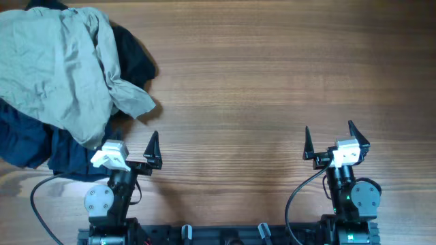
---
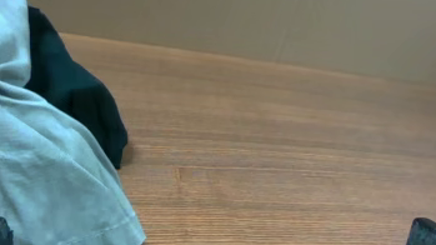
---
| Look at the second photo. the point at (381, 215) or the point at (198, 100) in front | point at (381, 215) |
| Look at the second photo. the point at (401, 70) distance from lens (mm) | 725 |
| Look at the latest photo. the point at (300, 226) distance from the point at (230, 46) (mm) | 350 |
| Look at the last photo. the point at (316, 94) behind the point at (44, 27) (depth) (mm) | 240 |
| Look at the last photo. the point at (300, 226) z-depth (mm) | 367 |
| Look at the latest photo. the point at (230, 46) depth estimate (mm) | 640 |
